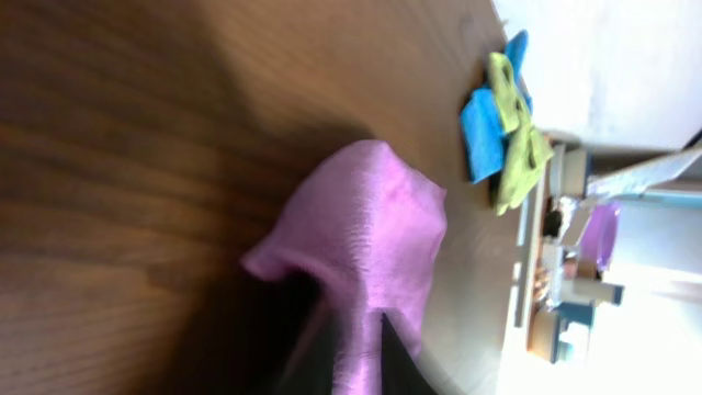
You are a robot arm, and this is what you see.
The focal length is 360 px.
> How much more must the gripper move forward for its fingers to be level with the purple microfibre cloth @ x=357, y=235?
Around 7 cm forward.
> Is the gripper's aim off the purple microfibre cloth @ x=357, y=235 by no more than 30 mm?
Yes
